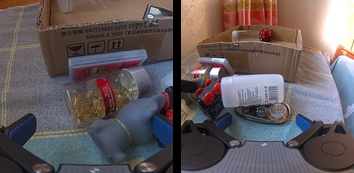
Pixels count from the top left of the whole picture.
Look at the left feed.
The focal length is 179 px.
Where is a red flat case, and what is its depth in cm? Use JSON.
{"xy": [106, 65], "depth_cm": 18.9}
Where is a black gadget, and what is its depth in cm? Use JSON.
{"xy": [157, 13], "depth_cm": 30.1}
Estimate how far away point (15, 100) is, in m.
0.199
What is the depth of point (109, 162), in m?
0.161
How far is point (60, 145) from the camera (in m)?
0.172
